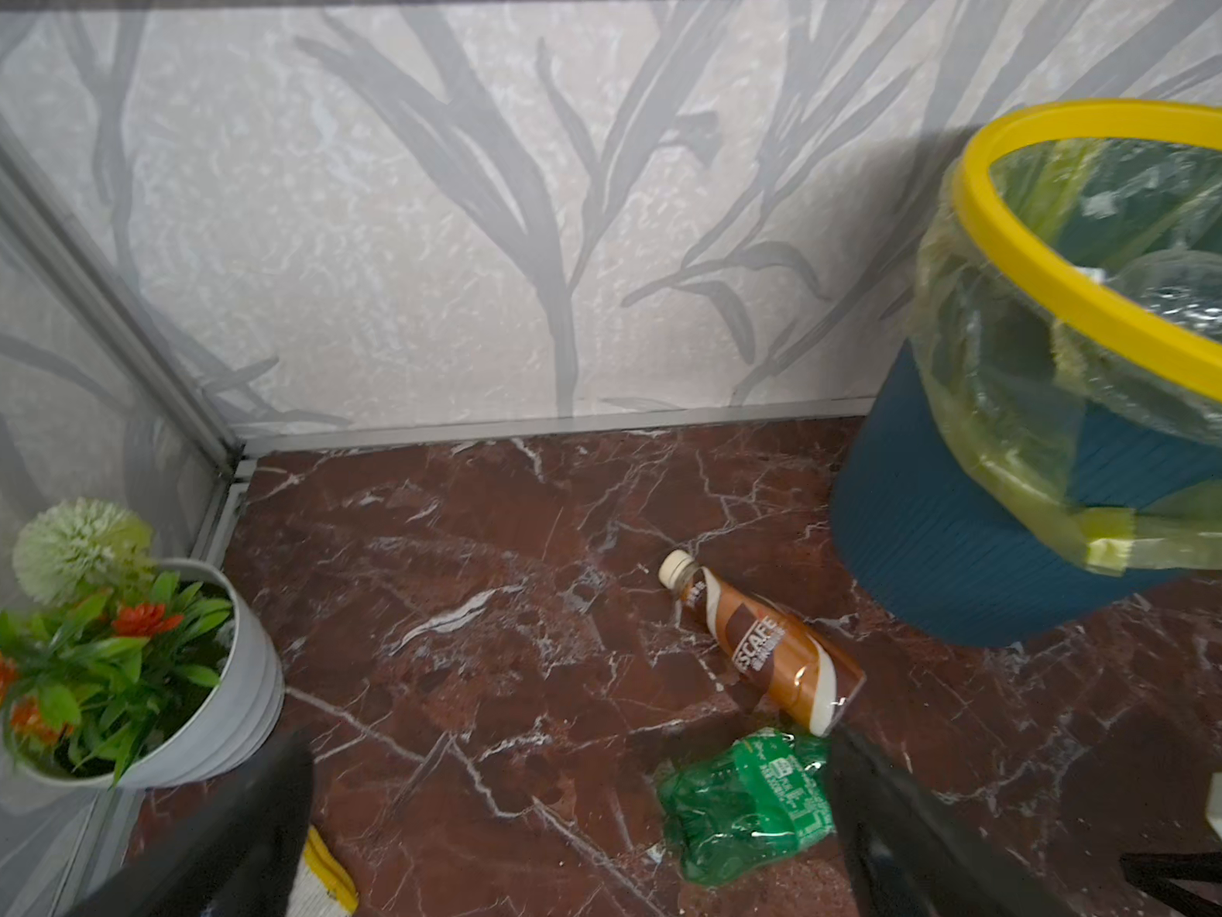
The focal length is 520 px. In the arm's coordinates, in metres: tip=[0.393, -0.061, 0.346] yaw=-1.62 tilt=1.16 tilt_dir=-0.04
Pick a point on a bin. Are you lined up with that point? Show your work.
Bin: pixel (1085, 453)
Where the gripper would land if it went straight down: (570, 884)
Offset right in the image ≈ 0.266 m
Offset up in the image ≈ 0.149 m
Image right, in the arm's axes = (cos(yaw), sin(yaw)) = (cos(-1.62), sin(-1.62)) = (-0.049, -0.999)
Image up, in the arm's axes = (-sin(yaw), cos(yaw)) = (0.999, -0.049)
Move = offset right × image right + offset up × image up = 0.266 × (-0.049, -0.999) + 0.149 × (0.999, -0.049) = (0.136, -0.273) m
Goal = tip + move = (0.393, -0.061) + (0.136, -0.273) = (0.529, -0.334) m
Distance to move = √(0.136² + (-0.273)²) = 0.305 m
Lined up (within 0.02 m)? 0.305 ≥ 0.02, so no
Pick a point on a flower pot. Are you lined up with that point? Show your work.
Flower pot: pixel (233, 721)
Where the gripper would land if it went straight down: (570, 884)
Offset right in the image ≈ -0.218 m
Offset up in the image ≈ 0.077 m
Image right, in the arm's axes = (cos(yaw), sin(yaw)) = (cos(-1.62), sin(-1.62)) = (-0.049, -0.999)
Image up, in the arm's axes = (-sin(yaw), cos(yaw)) = (0.999, -0.049)
Move = offset right × image right + offset up × image up = -0.218 × (-0.049, -0.999) + 0.077 × (0.999, -0.049) = (0.088, 0.214) m
Goal = tip + move = (0.393, -0.061) + (0.088, 0.214) = (0.481, 0.153) m
Distance to move = √(0.088² + 0.214²) = 0.231 m
Lined up (within 0.02 m)? 0.231 ≥ 0.02, so no
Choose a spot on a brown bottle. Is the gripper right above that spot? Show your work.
Brown bottle: pixel (811, 679)
Where the gripper would land if it went straight down: (570, 884)
Offset right in the image ≈ 0.172 m
Offset up in the image ≈ 0.104 m
Image right, in the arm's axes = (cos(yaw), sin(yaw)) = (cos(-1.62), sin(-1.62)) = (-0.049, -0.999)
Image up, in the arm's axes = (-sin(yaw), cos(yaw)) = (0.999, -0.049)
Move = offset right × image right + offset up × image up = 0.172 × (-0.049, -0.999) + 0.104 × (0.999, -0.049) = (0.095, -0.177) m
Goal = tip + move = (0.393, -0.061) + (0.095, -0.177) = (0.488, -0.238) m
Distance to move = √(0.095² + (-0.177)²) = 0.201 m
Lined up (within 0.02 m)? 0.201 ≥ 0.02, so no
